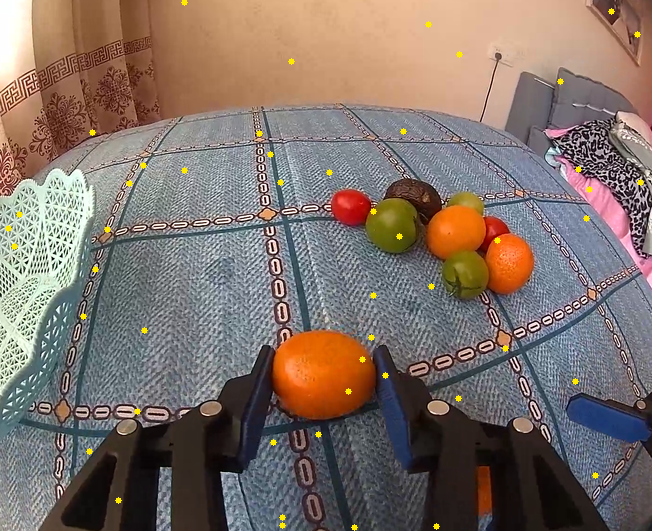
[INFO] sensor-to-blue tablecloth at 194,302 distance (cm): 15
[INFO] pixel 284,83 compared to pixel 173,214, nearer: pixel 173,214
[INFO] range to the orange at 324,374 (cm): 10
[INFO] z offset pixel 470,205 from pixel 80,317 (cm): 7
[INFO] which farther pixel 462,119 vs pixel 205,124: pixel 462,119
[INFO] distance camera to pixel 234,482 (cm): 9
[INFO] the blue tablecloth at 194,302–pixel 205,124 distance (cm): 29
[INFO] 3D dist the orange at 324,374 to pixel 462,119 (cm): 51
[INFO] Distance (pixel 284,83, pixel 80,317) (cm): 114
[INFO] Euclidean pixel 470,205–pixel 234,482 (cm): 22
